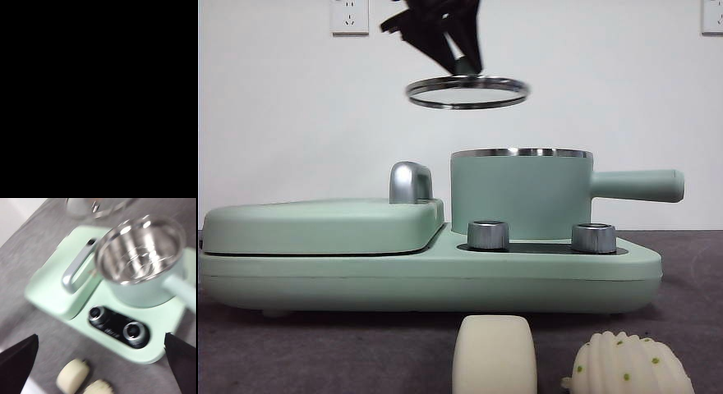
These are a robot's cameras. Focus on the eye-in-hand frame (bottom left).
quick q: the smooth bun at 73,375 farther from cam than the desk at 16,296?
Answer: no
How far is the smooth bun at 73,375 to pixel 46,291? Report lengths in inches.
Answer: About 7.4 in.
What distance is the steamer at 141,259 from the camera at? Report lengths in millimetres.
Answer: Around 345 mm.
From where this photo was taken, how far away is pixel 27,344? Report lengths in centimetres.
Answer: Roughly 10.7 cm.
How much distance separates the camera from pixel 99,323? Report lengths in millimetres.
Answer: Depth: 354 mm.
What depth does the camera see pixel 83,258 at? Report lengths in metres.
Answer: Depth: 0.377 m.
